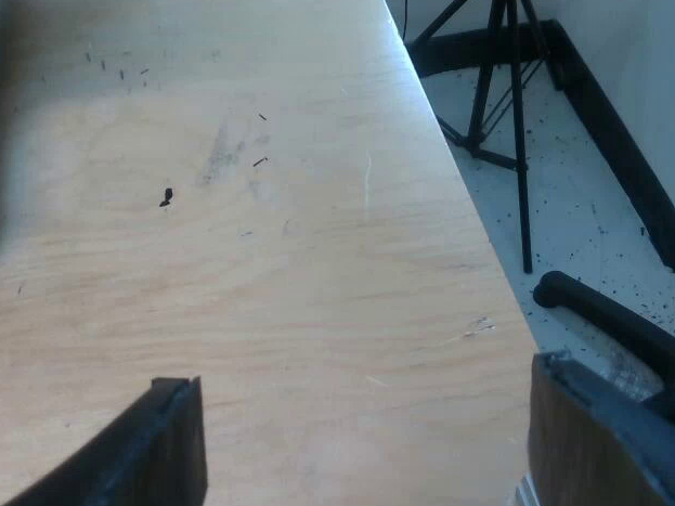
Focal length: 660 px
Query: What's the depth of the point at x=417, y=109 in this frame? Use m. Return JSON.
Result: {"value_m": 0.408}
Query: What's the camera depth reading for the point at x=283, y=77? Use m. Return JSON.
Result: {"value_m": 0.429}
Query: How much distance separates the camera from the point at x=606, y=66? Use m. Return JSON.
Result: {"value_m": 1.338}
Query: Work out how far the point at x=417, y=109 is from the point at x=606, y=66. Use m. Return JSON.
Result: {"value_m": 1.090}
Query: How far does the point at x=662, y=88 lie from the point of view of this shot? Use m. Return JSON.
Result: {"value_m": 1.178}
